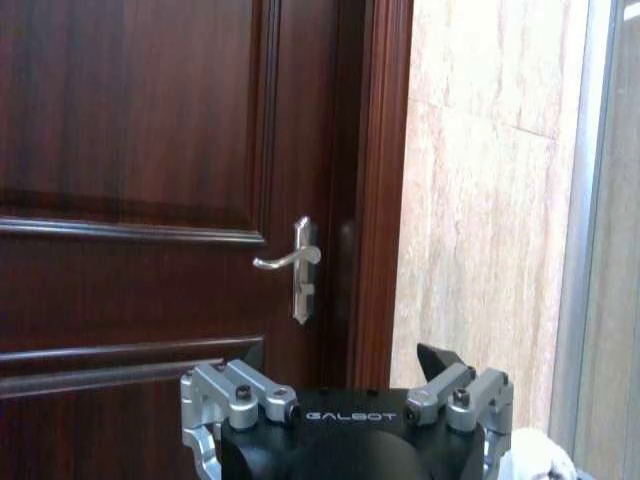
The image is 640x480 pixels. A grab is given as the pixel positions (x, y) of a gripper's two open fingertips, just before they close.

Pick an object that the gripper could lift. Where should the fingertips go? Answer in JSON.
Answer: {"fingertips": [[283, 244], [285, 270]]}

